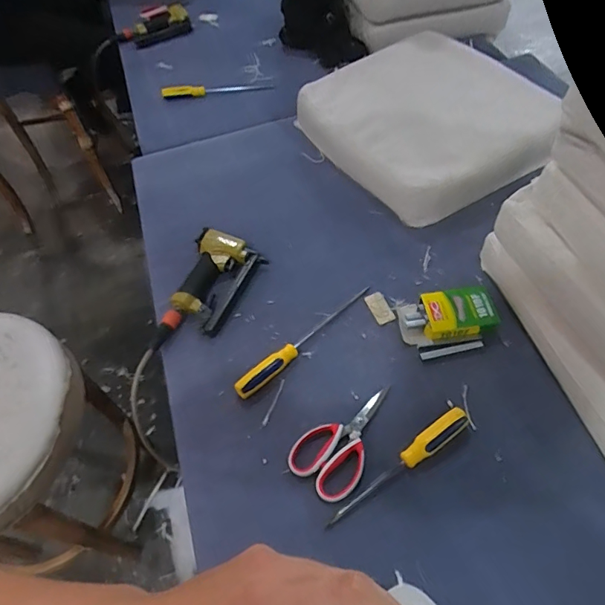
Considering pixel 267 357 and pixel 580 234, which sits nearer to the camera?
pixel 580 234

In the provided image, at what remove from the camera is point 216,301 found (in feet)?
2.74

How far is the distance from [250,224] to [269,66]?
586 mm

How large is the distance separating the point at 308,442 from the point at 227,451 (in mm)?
123

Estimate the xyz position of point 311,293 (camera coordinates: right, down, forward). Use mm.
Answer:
(17, -16, 834)

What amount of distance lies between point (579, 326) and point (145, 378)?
1.46 m

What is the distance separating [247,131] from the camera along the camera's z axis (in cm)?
117.1

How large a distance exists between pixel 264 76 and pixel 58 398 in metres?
0.99

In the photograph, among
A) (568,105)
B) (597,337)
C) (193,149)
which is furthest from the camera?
(193,149)

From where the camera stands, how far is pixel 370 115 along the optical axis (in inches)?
39.24

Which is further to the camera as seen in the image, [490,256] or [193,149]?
[193,149]

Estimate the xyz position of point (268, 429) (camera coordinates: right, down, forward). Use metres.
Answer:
(-0.051, 0.193, 0.692)

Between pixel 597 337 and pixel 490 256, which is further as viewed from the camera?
pixel 490 256

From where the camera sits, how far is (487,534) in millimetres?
604

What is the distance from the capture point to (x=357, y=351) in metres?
0.77

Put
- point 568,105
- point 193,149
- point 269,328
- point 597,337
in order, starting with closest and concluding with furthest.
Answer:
1. point 568,105
2. point 597,337
3. point 269,328
4. point 193,149

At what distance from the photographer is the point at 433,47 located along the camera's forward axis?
1.13 metres

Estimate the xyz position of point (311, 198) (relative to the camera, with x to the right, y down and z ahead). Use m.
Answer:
(0.019, -0.231, 1.015)

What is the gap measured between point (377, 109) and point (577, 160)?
0.51 m

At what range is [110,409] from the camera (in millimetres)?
1296

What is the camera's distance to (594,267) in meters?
0.61

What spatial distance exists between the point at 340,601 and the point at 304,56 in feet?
4.55

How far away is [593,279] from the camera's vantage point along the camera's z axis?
2.036 feet
